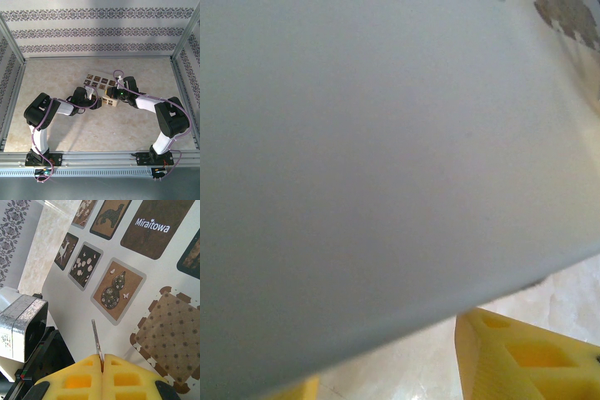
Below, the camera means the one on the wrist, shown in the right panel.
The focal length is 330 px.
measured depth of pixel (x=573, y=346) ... 6.9 centimetres
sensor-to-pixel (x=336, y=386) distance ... 10.0 centimetres
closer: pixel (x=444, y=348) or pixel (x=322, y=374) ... pixel (x=322, y=374)
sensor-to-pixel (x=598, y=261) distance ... 22.6 centimetres
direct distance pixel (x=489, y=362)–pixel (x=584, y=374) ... 1.7 centimetres
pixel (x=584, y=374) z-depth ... 6.0 centimetres
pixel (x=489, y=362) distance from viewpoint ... 6.6 centimetres
